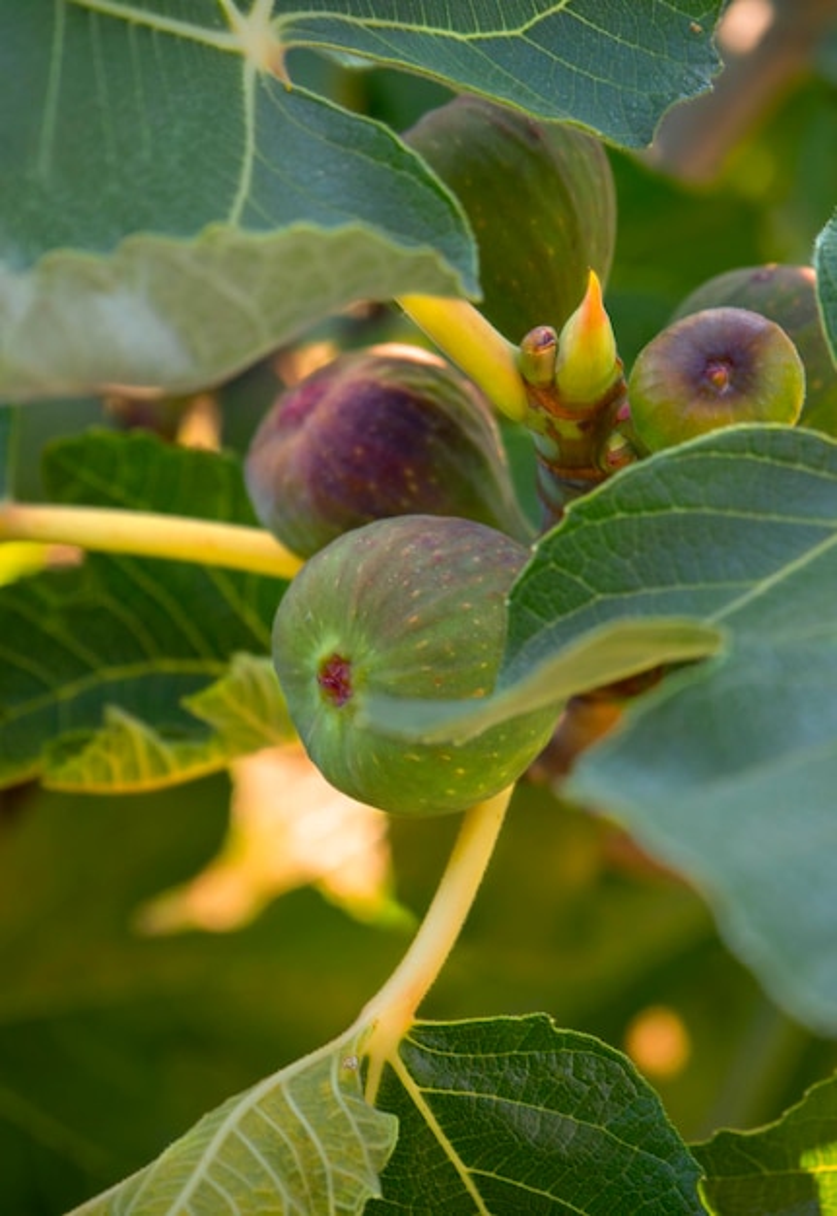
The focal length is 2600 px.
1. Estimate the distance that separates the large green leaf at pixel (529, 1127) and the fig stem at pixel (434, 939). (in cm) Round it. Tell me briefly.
My estimate is 3 cm.
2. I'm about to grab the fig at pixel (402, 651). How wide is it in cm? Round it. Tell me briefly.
It measures about 4 cm.
